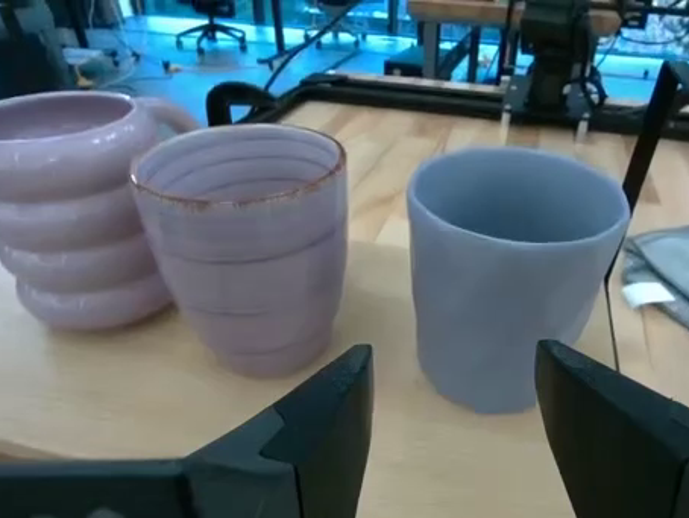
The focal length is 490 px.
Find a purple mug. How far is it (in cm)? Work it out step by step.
Position in the image: (239, 184)
Edge pixels: (236, 127), (248, 374)
Size in pixels = sqrt((248 - 236)**2 + (374 - 127)**2) = 247 px
True size ~ 12.1 cm
Distance from the camera = focal length * true size / size in pixels = 490 * 12.1 / 247 = 24.0 cm
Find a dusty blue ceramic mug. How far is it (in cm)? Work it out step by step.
Position in the image: (518, 214)
Edge pixels: (439, 391), (541, 153)
Size in pixels = sqrt((541 - 439)**2 + (391 - 153)**2) = 259 px
True size ~ 12.4 cm
Distance from the camera = focal length * true size / size in pixels = 490 * 12.4 / 259 = 23.5 cm
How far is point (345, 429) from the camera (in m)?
0.077
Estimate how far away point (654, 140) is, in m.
0.264
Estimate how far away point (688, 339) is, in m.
0.348
